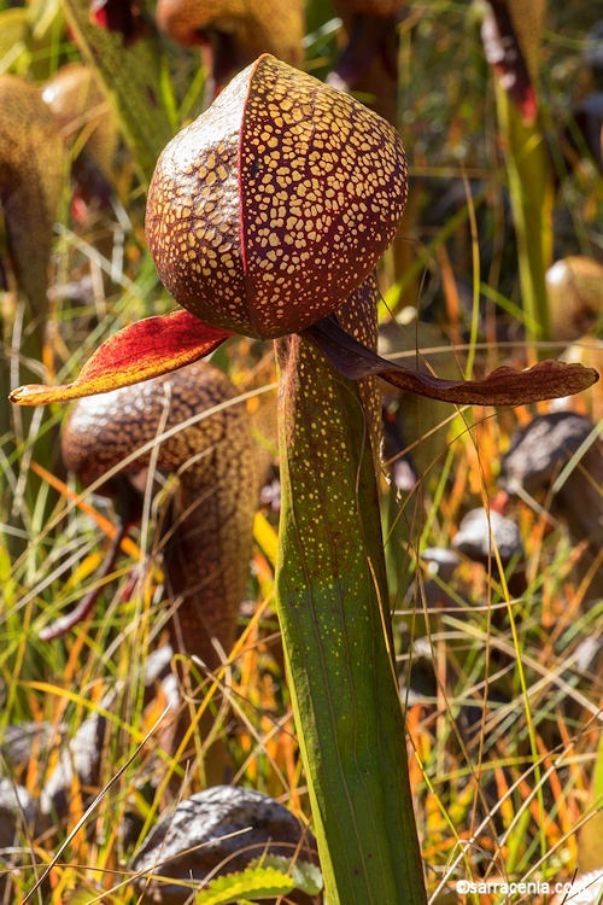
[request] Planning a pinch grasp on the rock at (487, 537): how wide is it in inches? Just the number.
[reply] 1.4
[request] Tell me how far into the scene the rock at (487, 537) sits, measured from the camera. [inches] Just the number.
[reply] 32.2
